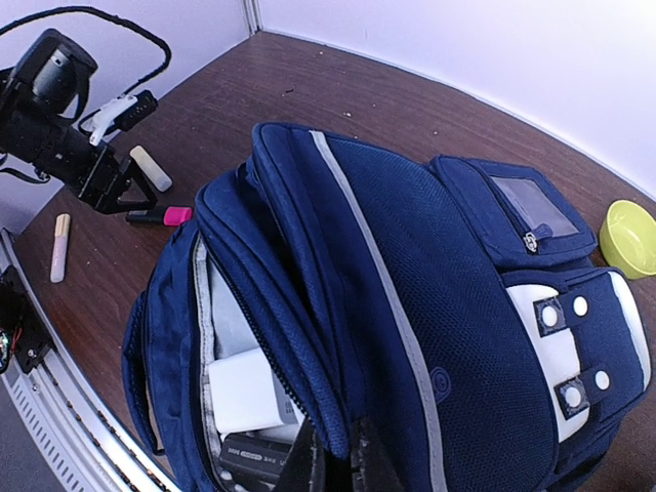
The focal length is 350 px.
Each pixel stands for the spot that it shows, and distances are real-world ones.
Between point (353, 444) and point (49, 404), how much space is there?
45.9 cm

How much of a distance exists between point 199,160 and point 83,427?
40.4 centimetres

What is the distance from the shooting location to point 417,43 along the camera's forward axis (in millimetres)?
550

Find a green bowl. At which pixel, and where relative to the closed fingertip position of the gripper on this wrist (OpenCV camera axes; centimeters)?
[629, 236], offset (42.4, -6.5, 28.0)

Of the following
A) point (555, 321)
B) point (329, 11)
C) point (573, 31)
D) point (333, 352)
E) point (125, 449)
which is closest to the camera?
point (333, 352)

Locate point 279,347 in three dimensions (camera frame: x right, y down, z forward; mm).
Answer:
(-14, 28, 90)

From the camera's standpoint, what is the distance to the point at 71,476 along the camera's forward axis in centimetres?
26.2

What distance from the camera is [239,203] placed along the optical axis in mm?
129

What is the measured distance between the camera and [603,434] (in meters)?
0.18

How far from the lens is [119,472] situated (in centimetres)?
27.4

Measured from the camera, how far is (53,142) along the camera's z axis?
0.25m

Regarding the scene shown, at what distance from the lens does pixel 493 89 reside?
1.728 ft

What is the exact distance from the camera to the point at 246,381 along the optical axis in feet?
0.63

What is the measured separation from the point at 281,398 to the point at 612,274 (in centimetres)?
28.3

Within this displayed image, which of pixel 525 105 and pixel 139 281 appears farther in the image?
pixel 525 105

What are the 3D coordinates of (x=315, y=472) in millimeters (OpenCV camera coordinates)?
(-4, 50, 65)

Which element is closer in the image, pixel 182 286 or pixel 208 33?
pixel 182 286

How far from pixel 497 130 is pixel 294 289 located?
1.711ft
